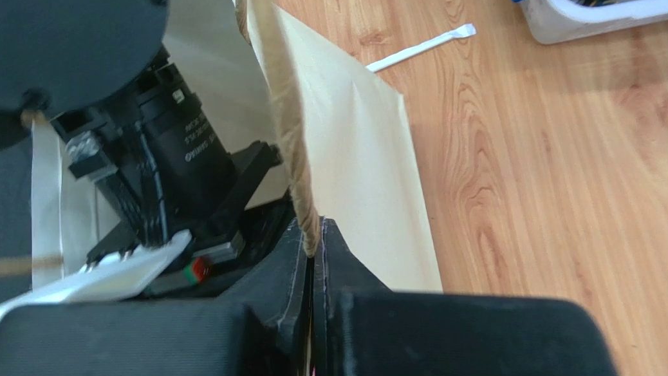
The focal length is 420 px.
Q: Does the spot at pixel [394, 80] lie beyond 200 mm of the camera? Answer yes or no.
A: yes
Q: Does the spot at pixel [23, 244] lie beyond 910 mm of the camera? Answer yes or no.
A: no
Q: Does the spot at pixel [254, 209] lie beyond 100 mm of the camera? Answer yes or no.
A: yes
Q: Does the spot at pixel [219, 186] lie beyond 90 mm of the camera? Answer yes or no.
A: yes
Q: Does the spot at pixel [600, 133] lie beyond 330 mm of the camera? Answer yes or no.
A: yes
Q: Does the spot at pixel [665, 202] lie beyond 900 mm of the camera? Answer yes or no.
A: no
